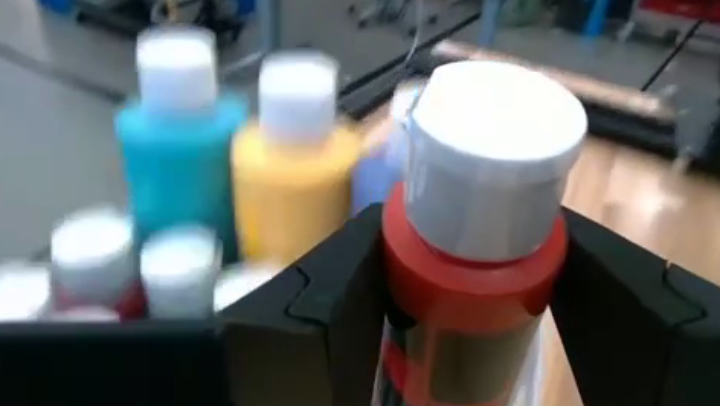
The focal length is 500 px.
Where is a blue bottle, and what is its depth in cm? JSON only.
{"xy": [179, 124], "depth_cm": 18.7}
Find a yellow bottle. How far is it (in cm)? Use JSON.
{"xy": [293, 151], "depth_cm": 17.9}
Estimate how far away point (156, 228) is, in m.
0.193
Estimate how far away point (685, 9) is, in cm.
389.4
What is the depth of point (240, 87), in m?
2.441
